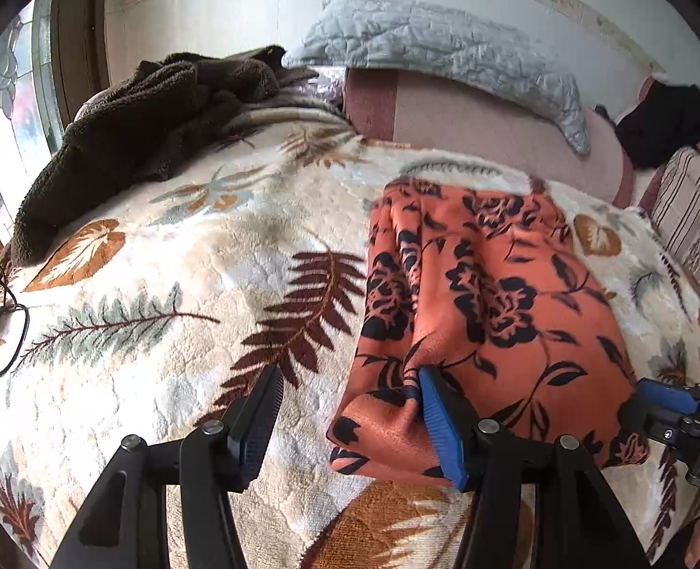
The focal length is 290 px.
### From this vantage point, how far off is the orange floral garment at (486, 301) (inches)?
Roughly 6.5 in.

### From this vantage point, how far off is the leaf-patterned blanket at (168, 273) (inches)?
Roughly 8.2 in.

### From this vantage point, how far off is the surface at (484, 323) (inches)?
Roughly 6.0 in.

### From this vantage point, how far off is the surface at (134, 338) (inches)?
Roughly 6.6 in.

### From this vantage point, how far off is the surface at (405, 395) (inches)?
Roughly 4.5 in.

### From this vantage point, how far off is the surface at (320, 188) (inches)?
Roughly 13.0 in.

